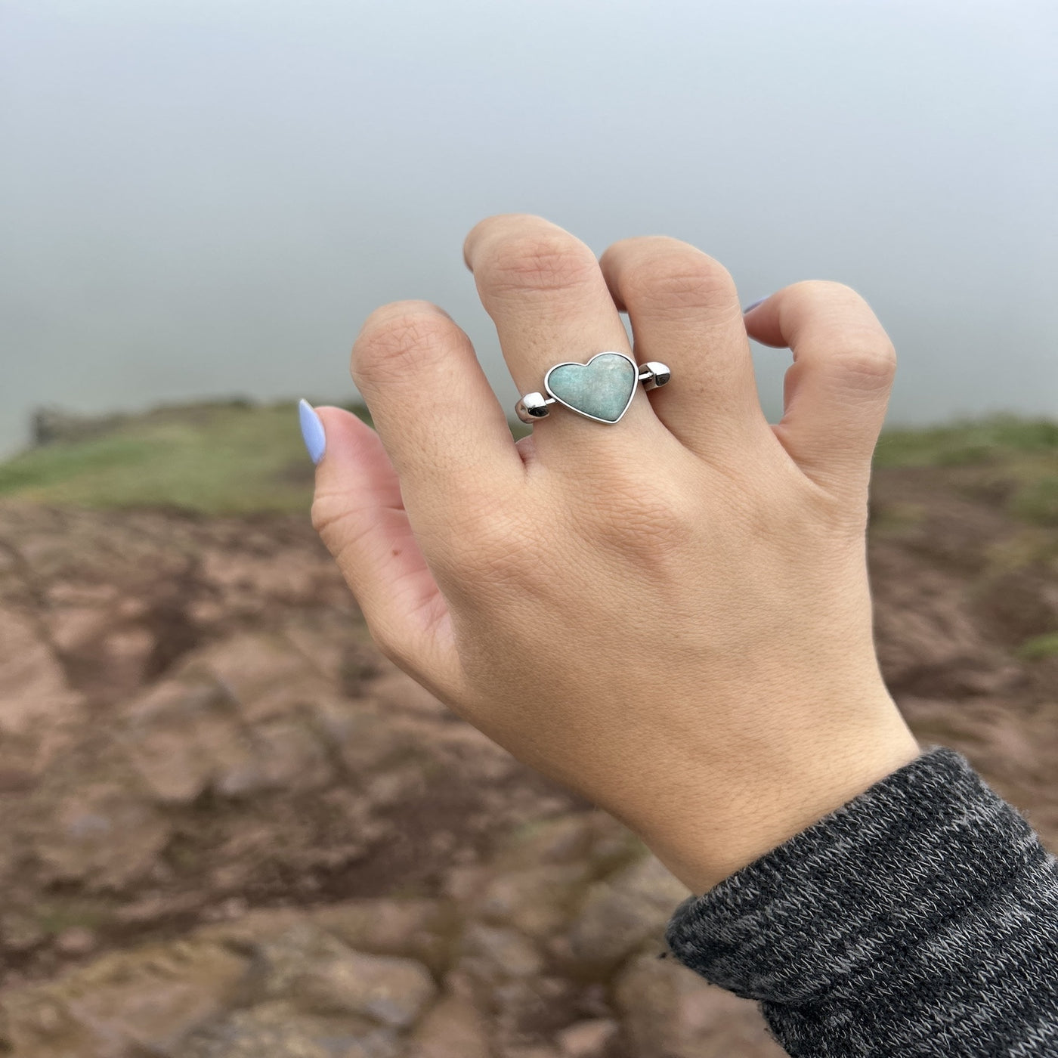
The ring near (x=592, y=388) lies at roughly 202 millimeters from the camera.
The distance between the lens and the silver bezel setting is 203 millimeters.
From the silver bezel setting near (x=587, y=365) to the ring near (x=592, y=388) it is 4 millimeters.
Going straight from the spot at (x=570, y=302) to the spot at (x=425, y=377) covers 27 millimeters.
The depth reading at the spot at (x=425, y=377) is 210 millimeters.
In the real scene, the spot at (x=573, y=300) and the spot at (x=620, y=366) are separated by 14 millimeters, point to point.
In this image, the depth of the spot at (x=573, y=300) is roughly 207 millimeters.
